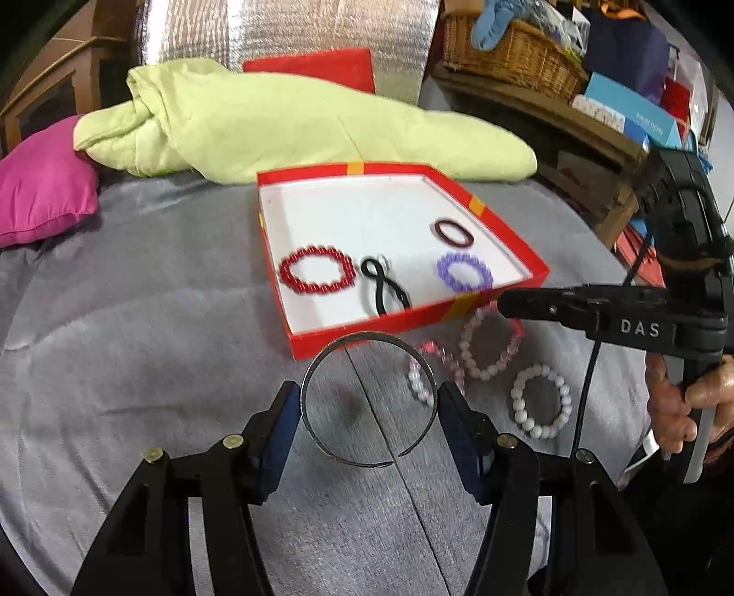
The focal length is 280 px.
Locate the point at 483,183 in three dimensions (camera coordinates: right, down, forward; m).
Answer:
(0.232, -0.261, 0.480)

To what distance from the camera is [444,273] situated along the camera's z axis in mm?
257

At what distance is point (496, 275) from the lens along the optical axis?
0.902 ft

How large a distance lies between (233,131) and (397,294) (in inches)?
12.39

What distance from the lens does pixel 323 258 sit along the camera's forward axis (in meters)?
0.259

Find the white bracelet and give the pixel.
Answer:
[541, 401]

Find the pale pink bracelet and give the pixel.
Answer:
(491,344)

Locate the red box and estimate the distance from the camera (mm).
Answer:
(504, 250), 307 mm

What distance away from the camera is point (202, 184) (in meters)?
0.349

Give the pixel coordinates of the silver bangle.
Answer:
(369, 401)

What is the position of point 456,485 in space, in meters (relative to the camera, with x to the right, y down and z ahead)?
(0.057, 0.108, 0.149)

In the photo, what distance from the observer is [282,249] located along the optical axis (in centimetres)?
26.2

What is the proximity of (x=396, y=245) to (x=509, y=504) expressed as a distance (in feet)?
0.856

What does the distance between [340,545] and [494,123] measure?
1327 millimetres

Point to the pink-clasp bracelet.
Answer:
(430,348)

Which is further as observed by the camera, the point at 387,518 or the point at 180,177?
the point at 180,177

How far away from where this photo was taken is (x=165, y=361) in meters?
0.174

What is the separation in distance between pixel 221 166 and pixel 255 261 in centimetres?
19.3

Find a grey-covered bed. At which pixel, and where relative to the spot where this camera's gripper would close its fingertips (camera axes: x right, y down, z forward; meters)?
[137,321], offset (-0.202, -0.029, 0.059)

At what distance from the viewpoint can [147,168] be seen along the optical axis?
28.1 centimetres

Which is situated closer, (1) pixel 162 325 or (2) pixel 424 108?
(1) pixel 162 325

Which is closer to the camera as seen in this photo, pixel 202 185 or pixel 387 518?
pixel 387 518

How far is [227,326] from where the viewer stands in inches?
8.04
